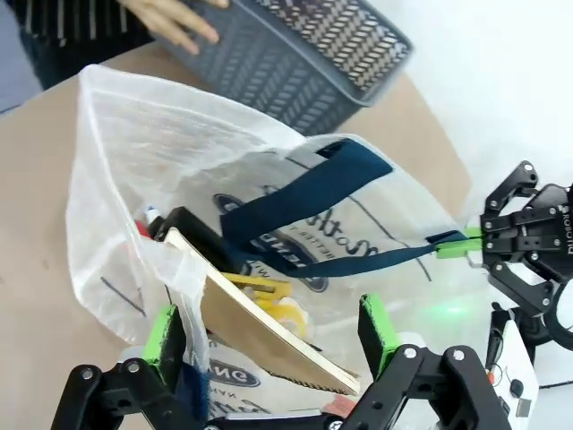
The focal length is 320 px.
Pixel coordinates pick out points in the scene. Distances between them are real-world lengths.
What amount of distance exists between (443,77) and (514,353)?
0.946 m

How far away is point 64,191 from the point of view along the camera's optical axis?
0.300 metres

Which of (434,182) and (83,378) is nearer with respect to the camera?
(83,378)

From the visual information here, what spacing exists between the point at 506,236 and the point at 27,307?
444 millimetres

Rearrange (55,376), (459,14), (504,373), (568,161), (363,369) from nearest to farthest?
(55,376) < (363,369) < (459,14) < (568,161) < (504,373)

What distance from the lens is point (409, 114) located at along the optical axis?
67.7cm

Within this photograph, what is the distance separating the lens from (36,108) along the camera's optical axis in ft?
0.953

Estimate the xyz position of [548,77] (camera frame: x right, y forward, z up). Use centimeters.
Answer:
(68.6, 60.0, 41.1)

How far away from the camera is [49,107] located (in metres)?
0.301

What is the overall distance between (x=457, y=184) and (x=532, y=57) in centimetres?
42.6

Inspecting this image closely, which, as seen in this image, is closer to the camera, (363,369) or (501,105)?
(363,369)

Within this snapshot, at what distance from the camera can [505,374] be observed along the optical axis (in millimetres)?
849

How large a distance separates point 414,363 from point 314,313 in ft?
1.107

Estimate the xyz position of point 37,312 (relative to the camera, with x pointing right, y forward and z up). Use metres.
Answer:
(-0.269, 0.258, -0.086)

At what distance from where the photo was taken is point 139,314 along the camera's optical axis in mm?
317

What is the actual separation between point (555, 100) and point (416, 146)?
0.489 m

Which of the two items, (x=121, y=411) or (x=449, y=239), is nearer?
(x=121, y=411)

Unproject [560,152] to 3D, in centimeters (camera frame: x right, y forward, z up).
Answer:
(81.6, 72.3, 23.8)

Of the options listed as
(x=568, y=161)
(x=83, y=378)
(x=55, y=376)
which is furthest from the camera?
(x=568, y=161)

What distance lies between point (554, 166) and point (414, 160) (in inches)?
22.81

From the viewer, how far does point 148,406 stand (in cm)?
7.8

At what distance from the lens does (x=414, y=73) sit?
80.6cm

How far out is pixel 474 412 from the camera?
0.072m
